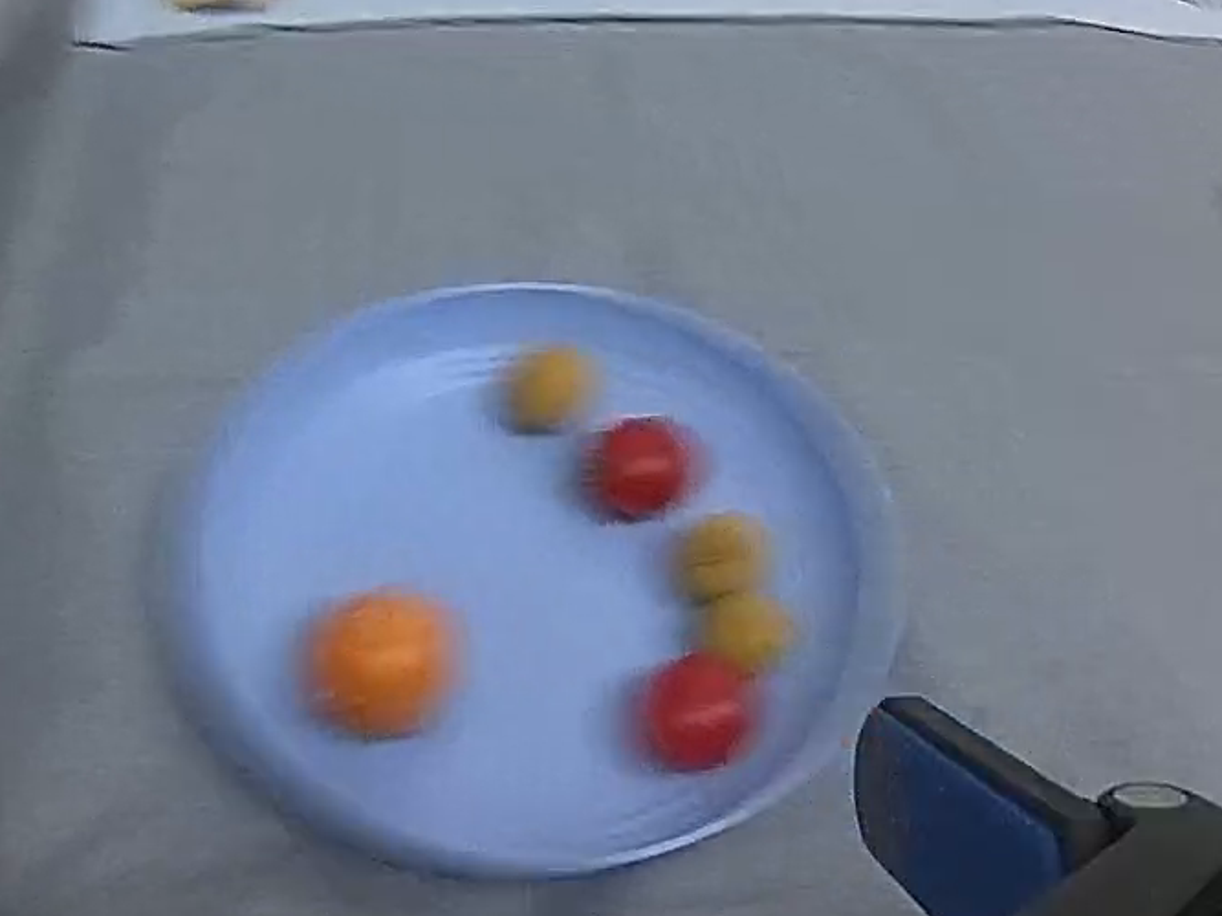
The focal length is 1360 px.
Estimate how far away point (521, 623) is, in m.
0.378
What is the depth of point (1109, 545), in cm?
39.0
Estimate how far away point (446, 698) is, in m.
0.362
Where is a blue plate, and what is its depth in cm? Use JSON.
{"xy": [363, 464], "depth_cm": 41.3}
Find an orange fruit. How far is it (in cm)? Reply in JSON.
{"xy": [383, 654], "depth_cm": 33.9}
